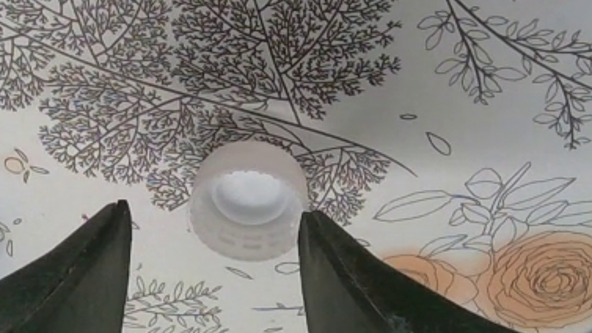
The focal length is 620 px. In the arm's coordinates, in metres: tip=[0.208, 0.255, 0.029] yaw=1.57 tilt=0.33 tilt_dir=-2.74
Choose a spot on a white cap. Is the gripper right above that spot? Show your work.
White cap: pixel (250, 201)
Spot straight below the gripper: (221, 187)
Offset right in the picture ≈ 0.007 m
Offset up in the picture ≈ -0.004 m
Picture right, in the arm's axes = (cos(yaw), sin(yaw)) = (cos(1.57), sin(1.57)) = (0.001, 1.000)
Picture up, in the arm's axes = (-sin(yaw), cos(yaw)) = (-1.000, 0.001)
Move = offset right × picture right + offset up × picture up = 0.007 × (0.001, 1.000) + (-0.004) × (-1.000, 0.001) = (0.004, 0.007) m
Target = tip + move = (0.208, 0.255) + (0.004, 0.007) = (0.212, 0.262) m
Distance to move = √(0.004² + 0.007²) = 0.008 m
Lined up (within 0.02 m)? 0.008 < 0.02, so yes
